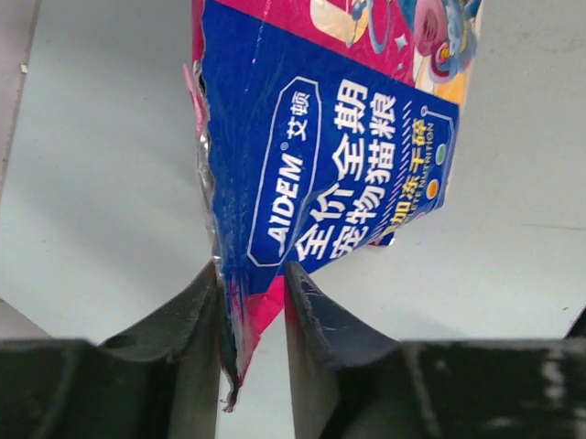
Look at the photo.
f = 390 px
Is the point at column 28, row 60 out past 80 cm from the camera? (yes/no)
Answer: no
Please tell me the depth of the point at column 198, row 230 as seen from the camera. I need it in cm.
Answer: around 46.2 cm
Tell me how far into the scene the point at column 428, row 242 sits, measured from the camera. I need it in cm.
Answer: around 38.4 cm
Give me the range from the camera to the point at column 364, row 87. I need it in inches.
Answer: around 6.8 in
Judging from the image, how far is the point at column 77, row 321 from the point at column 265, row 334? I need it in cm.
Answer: around 29.5 cm
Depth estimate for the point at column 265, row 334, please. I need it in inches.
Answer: around 17.7 in
